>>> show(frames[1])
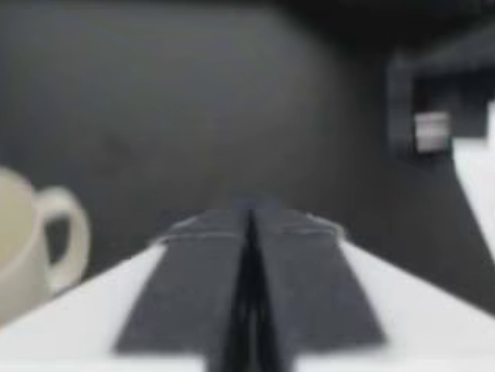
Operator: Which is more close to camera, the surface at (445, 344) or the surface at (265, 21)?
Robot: surface at (445, 344)
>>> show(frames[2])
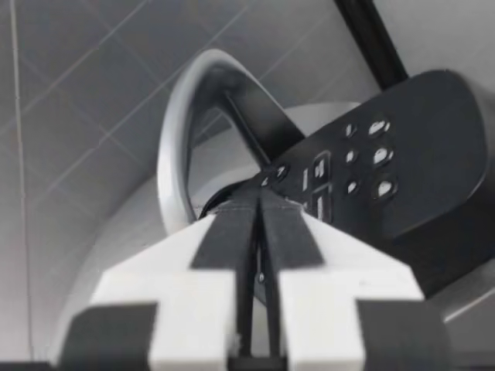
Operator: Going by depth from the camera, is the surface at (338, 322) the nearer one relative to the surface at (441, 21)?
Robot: Yes.
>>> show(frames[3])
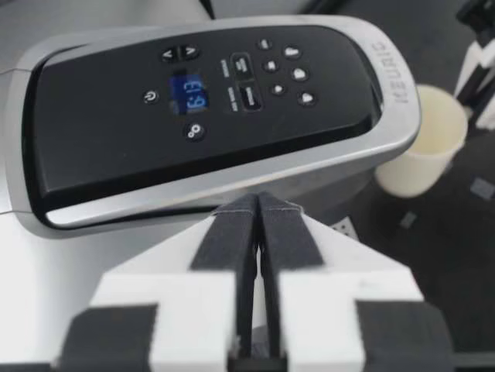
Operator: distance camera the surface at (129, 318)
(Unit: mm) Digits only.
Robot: 60
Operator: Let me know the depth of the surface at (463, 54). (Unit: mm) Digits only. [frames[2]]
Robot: 445
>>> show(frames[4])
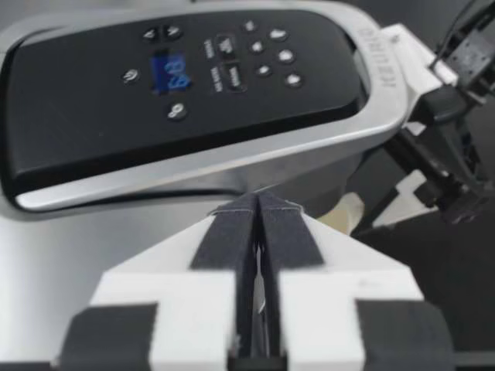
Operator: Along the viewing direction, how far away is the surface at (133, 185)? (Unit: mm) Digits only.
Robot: 217
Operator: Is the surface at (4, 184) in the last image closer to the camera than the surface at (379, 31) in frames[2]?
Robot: Yes.
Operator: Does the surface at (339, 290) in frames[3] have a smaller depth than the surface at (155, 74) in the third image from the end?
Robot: Yes.
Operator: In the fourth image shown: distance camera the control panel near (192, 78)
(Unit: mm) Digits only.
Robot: 239
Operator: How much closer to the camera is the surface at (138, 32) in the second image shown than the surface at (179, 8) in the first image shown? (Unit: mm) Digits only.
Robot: 330
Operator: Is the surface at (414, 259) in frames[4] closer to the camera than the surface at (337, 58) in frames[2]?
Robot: No.
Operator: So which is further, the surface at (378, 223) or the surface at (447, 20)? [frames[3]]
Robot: surface at (447, 20)
